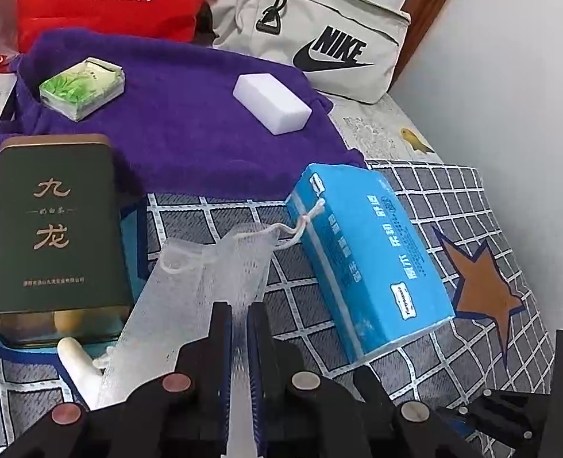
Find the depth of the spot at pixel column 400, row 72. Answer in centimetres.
73.9
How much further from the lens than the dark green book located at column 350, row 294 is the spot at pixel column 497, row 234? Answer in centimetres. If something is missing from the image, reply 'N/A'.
N/A
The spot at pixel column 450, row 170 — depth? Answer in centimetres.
50.1
